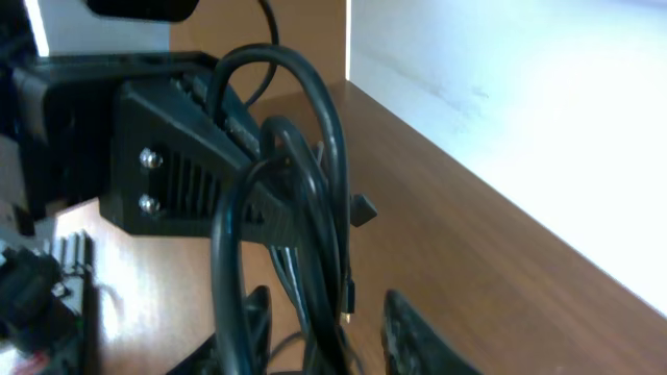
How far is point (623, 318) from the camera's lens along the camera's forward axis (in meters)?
0.481

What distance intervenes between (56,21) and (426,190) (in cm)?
65.8

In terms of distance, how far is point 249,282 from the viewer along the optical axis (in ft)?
1.766

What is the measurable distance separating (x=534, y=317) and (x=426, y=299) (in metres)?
0.152

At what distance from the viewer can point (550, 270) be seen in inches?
21.44

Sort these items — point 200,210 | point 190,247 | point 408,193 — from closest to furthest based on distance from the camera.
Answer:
point 200,210 → point 190,247 → point 408,193

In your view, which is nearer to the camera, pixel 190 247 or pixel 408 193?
pixel 190 247

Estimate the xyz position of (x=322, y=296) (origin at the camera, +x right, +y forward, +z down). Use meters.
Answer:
(-0.002, 0.089, 0.029)

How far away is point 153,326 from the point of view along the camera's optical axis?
48.6 centimetres

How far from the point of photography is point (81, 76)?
107mm

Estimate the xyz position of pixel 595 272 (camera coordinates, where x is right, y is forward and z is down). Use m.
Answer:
(0.426, 0.539, 0.139)

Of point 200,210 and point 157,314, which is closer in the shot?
point 200,210

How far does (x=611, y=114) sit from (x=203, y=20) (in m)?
0.848

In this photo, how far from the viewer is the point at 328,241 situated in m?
0.091

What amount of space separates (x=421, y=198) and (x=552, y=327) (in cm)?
30.2

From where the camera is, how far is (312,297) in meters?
0.089

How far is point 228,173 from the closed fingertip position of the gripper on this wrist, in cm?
6.2

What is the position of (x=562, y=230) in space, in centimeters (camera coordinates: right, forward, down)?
(40.6, 58.8, 7.9)

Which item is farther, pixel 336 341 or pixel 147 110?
pixel 147 110

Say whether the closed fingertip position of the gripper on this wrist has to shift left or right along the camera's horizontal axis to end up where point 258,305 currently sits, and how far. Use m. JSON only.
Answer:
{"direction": "left", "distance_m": 0.017}

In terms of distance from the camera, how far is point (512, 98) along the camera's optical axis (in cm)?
59.8

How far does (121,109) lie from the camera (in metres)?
0.117

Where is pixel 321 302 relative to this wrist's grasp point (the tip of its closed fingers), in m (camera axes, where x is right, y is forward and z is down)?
(-0.002, -0.006, -0.004)

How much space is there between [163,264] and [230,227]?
1.878ft

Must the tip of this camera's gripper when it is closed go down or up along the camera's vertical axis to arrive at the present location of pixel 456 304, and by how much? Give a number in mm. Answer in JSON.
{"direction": "down", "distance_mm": 143}

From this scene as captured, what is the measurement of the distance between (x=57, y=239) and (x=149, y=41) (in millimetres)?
631

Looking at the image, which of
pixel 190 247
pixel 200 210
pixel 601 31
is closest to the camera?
pixel 200 210
